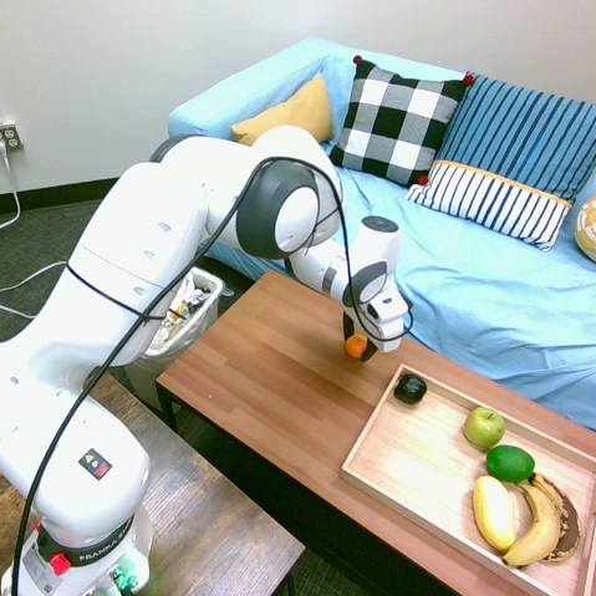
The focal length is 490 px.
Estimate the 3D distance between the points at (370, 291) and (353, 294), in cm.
3.5
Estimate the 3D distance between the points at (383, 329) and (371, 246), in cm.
17.5
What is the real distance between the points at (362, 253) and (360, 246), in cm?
1.3
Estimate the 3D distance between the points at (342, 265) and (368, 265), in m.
0.044
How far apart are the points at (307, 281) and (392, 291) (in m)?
0.179
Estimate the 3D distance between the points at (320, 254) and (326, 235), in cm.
21.3
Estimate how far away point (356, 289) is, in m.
0.841
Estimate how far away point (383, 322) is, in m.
0.941
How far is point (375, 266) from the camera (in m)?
0.851
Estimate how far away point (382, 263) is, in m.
0.864
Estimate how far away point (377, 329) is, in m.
0.975
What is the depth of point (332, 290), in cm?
86.6
